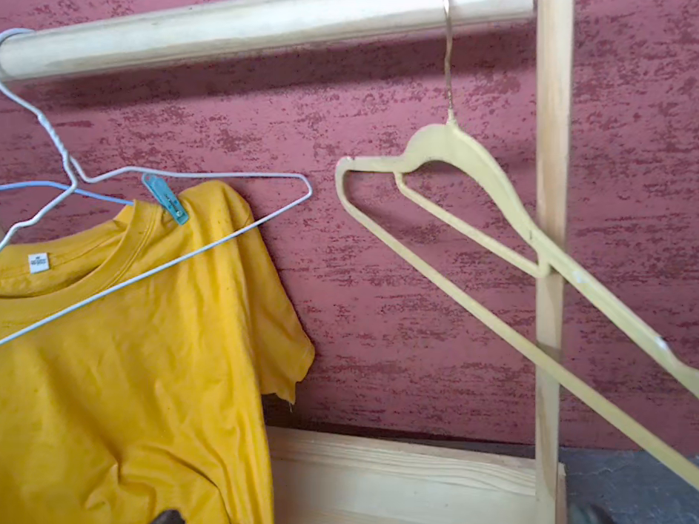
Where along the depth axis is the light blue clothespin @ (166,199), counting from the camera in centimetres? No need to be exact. The camera is 49 centimeters from the light blue clothespin @ (166,199).
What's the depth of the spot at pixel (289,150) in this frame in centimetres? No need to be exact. Roughly 53 centimeters.
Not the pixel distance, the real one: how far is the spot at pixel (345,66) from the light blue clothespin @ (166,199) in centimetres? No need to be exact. About 21 centimeters, straight-line.
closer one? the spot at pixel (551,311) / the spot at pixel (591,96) The spot at pixel (551,311) is closest.
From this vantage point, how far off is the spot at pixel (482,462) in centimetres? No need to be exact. Looks like 60 centimeters.
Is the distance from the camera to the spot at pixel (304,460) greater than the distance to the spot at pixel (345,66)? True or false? true
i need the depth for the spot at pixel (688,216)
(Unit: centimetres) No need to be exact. Depth: 46 centimeters.
